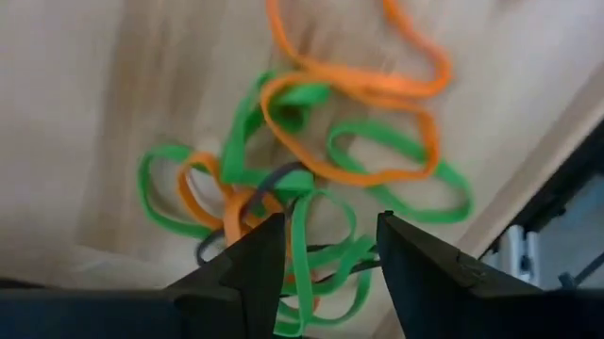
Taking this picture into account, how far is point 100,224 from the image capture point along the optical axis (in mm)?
129

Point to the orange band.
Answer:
[236,203]

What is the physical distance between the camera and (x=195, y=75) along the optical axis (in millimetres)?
106

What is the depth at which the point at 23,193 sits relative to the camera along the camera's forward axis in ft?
0.390

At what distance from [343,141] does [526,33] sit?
78 mm

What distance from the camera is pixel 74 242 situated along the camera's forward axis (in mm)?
132

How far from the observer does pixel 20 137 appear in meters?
0.109

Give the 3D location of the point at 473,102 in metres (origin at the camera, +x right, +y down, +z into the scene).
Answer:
(0.068, -0.029, 0.123)

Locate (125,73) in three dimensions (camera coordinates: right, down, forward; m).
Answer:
(-0.061, -0.034, 0.103)

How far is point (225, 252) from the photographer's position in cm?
7.5

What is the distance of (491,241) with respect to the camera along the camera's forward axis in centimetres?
15.9

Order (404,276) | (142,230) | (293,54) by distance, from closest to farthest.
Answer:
(404,276) < (293,54) < (142,230)

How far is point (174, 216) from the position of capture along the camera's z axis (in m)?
0.131

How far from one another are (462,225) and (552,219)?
4.8 cm

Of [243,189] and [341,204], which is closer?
[243,189]

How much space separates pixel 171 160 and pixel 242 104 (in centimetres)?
3.6
